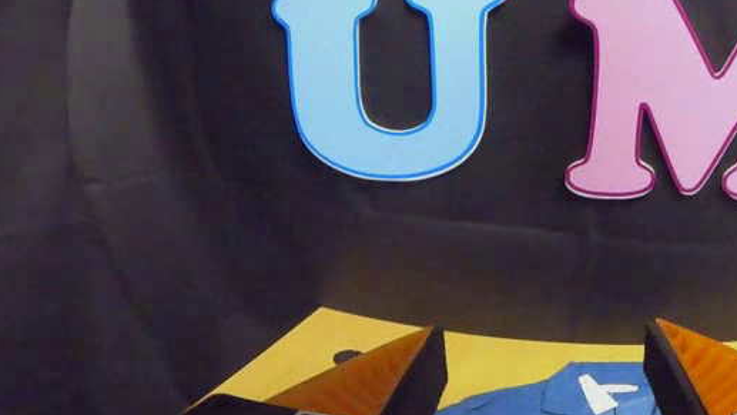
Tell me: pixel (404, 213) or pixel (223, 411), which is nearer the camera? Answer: Pixel (223, 411), by the look of it.
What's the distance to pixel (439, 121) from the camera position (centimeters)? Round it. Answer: It's about 60 centimeters away.
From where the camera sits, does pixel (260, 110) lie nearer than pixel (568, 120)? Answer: No
